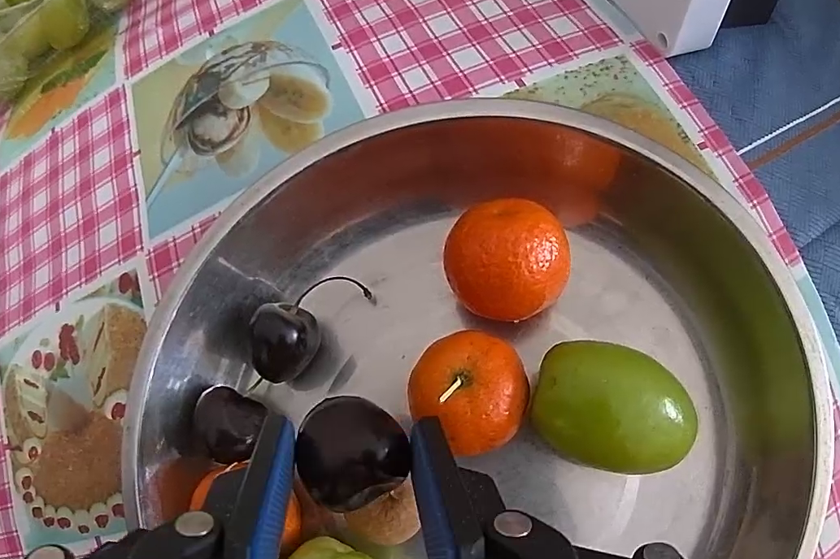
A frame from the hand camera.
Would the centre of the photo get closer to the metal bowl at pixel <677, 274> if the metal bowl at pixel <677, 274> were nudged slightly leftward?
yes
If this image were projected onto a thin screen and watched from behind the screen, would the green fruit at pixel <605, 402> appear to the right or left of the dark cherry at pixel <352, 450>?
left
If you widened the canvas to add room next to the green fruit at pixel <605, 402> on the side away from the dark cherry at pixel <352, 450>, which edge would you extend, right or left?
right
